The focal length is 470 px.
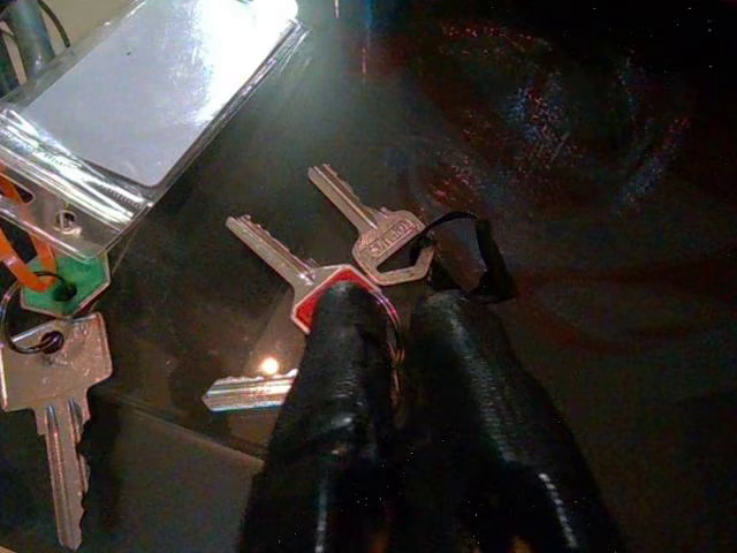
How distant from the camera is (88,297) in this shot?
12.0 cm

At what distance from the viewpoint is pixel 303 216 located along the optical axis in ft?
0.440

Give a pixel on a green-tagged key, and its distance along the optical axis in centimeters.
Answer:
(55, 381), 11.3 centimeters

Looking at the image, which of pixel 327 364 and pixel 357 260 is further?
pixel 357 260

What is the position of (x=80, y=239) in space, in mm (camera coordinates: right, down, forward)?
(-75, -8, 121)

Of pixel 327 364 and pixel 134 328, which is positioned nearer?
pixel 327 364

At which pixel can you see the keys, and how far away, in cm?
[384,239], 12.3 cm

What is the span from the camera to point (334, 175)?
13.8cm

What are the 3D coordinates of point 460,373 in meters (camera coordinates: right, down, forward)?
(0.014, 0.015, 0.069)

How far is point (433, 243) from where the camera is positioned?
0.124 meters

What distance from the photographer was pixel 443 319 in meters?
0.080

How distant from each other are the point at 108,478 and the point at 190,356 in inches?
1.31

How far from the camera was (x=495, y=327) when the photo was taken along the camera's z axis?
0.079 m

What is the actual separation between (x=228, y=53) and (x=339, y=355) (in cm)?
12.1

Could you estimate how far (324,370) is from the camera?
0.068m

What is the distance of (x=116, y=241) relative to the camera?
12.4cm

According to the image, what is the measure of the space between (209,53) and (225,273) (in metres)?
0.074

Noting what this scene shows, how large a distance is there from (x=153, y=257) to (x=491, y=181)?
99mm
